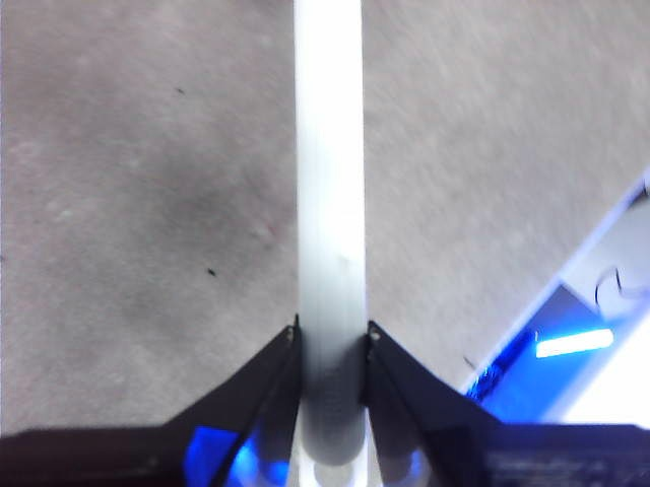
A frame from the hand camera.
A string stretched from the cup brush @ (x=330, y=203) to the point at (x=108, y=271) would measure 8.1 inches.
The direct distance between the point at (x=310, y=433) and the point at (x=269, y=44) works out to 10.3 inches.
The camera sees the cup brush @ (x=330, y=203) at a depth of 4.5 inches.
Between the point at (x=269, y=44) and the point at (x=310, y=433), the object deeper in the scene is the point at (x=269, y=44).
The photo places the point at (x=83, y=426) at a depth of 10.0 inches.
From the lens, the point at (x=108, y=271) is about 10.7 inches away.
